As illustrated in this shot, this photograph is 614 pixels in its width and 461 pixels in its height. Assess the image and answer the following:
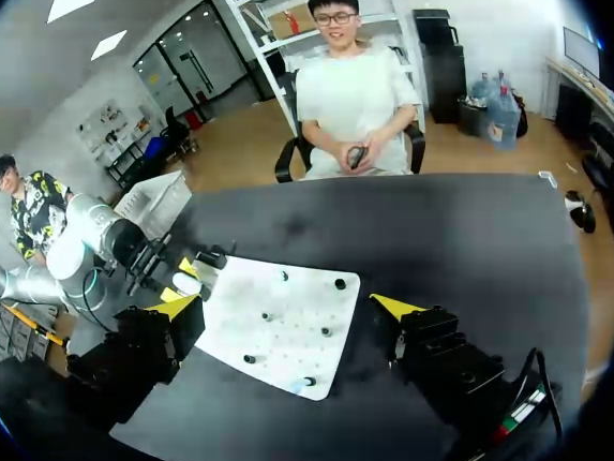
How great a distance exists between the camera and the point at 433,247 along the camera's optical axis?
10.42 inches

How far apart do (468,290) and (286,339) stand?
226mm

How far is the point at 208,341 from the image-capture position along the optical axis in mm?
277

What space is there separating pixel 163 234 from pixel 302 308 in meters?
0.431

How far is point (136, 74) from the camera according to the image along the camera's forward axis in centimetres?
289.1

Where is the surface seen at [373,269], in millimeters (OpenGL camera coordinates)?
(84, -50, -278)

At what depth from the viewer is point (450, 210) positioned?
28.6cm

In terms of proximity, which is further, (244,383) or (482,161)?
(482,161)

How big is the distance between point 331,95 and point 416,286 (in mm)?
752

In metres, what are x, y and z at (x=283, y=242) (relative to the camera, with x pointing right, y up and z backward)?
(-0.037, -0.020, -0.358)

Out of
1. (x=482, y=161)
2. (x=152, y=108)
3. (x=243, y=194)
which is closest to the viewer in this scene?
(x=243, y=194)

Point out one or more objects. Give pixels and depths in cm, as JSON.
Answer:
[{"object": "board", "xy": [283, 333], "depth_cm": 25.6}]

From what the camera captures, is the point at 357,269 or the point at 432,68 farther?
the point at 432,68

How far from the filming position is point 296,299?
28.1 cm

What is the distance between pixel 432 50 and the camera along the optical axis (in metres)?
1.141

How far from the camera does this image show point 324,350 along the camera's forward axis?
229 mm

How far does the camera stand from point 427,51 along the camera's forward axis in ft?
3.828

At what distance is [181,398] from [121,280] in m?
0.407
